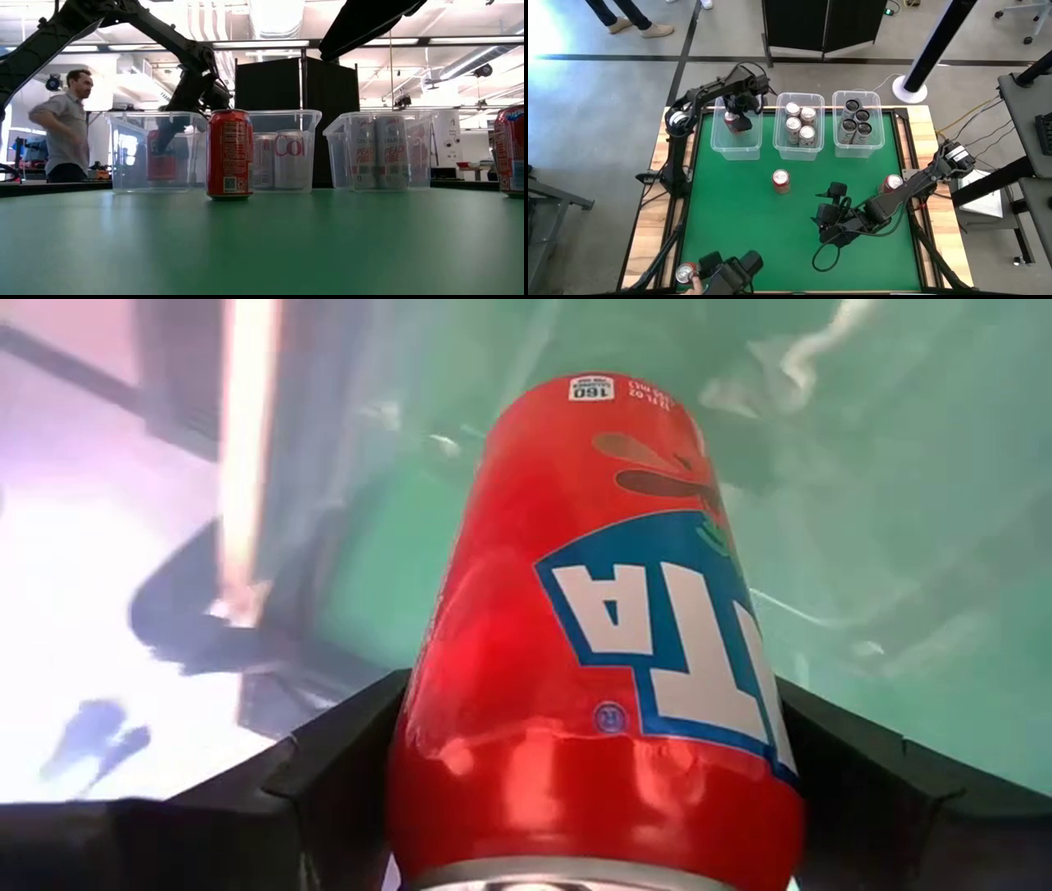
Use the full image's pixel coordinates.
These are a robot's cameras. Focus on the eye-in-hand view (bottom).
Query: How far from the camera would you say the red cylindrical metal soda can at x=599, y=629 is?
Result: Approximately 2.8 in.
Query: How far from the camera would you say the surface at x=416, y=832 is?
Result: Approximately 2.7 in.
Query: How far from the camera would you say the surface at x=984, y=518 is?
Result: Approximately 6.6 in.
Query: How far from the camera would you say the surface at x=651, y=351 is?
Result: Approximately 5.8 in.
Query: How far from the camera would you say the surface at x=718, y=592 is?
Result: Approximately 3.2 in.
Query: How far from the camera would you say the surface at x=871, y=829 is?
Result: Approximately 2.7 in.
